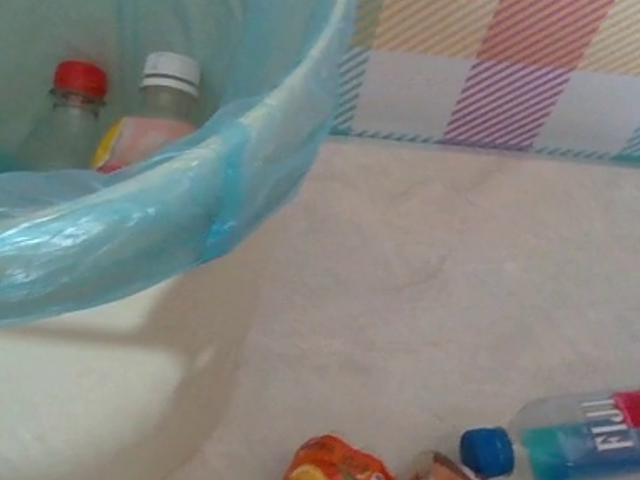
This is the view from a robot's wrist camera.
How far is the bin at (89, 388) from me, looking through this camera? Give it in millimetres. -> about 218 millimetres
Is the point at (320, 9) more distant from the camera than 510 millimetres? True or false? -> false
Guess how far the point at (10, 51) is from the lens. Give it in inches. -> about 14.7 inches
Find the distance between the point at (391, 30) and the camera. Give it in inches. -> about 21.2 inches
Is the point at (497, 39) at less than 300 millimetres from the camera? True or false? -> false
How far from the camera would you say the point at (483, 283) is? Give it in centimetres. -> about 52.4 centimetres
